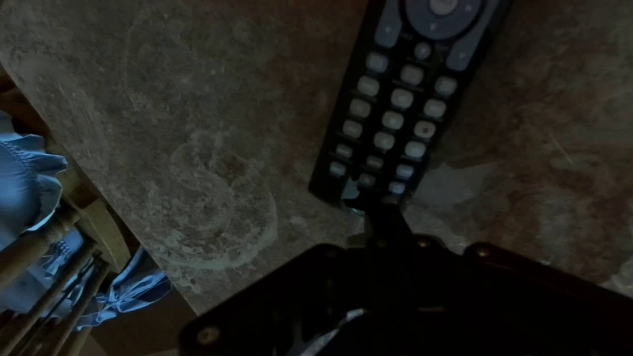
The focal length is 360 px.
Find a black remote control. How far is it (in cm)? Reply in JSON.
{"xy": [425, 37], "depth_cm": 13.0}
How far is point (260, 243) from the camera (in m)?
0.24
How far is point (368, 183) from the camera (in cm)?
16.7
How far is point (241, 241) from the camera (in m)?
0.24
